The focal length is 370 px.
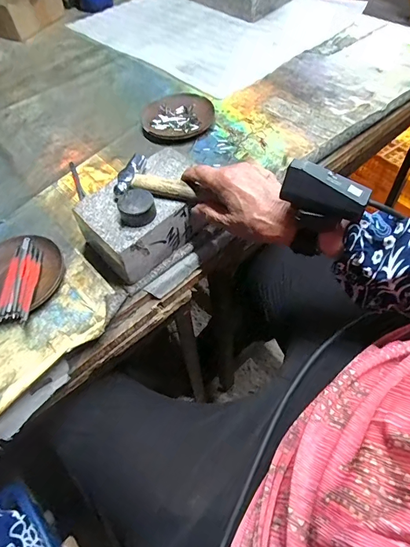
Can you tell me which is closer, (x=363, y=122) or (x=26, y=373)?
(x=26, y=373)

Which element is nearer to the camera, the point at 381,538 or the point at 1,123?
the point at 381,538

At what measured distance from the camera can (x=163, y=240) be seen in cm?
41.3

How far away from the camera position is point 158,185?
40.6cm

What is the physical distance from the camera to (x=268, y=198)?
34.8 cm

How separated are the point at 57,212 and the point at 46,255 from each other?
86mm

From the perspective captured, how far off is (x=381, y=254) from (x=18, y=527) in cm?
32.6

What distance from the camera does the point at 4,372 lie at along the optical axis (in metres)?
0.38

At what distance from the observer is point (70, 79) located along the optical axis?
71.5 centimetres

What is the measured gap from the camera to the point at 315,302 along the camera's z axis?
504mm

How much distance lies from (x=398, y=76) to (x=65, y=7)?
2.505 ft

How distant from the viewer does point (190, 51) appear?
733mm

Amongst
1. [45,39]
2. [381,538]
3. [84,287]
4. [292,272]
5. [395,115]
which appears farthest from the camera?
[45,39]

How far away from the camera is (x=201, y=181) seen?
14.77 inches

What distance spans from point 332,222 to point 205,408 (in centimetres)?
23.7

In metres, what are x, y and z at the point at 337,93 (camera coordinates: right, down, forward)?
(0.219, -0.299, 0.620)

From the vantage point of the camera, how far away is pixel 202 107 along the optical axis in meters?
0.60

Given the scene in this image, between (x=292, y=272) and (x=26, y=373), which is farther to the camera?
(x=292, y=272)

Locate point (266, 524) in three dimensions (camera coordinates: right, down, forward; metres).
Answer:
(0.045, 0.184, 0.276)

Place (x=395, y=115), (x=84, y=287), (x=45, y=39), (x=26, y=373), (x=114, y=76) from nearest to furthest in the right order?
(x=26, y=373)
(x=84, y=287)
(x=395, y=115)
(x=114, y=76)
(x=45, y=39)

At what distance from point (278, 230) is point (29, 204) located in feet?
1.19

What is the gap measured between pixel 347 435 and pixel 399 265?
0.477 ft

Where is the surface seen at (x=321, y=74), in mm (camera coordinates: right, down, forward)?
(204, -350, 658)
